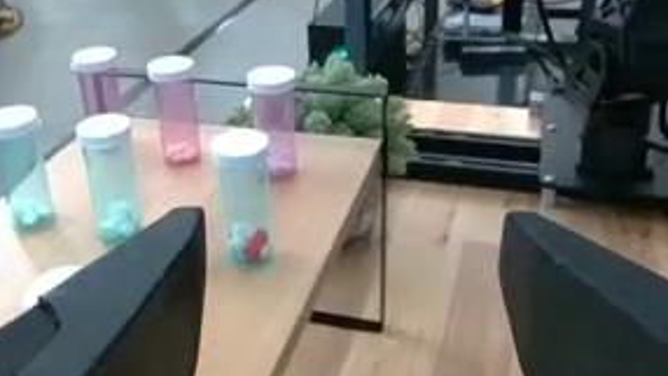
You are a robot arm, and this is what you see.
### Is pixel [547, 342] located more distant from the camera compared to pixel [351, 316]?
No

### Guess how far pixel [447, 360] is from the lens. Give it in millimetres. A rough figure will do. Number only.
516

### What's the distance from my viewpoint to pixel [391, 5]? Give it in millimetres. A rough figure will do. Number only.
2108

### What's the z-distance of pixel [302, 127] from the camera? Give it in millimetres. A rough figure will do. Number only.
569

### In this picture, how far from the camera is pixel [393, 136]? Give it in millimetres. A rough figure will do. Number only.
599

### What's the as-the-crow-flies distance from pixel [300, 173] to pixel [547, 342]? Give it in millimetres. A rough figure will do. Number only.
350

